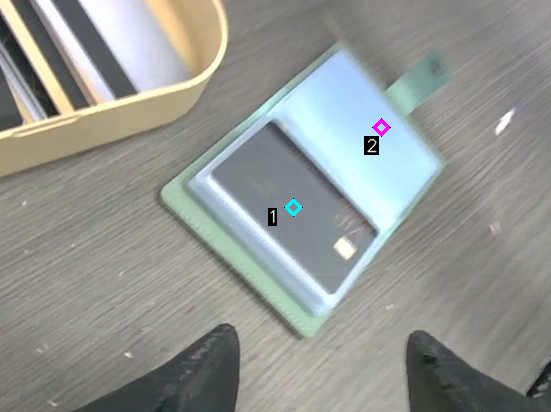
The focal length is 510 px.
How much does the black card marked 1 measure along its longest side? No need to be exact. Approximately 8 centimeters.
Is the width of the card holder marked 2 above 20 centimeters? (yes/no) no
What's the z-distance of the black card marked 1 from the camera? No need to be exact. I'd estimate 26 centimeters.
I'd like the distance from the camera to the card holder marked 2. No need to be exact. Looks like 31 centimeters.
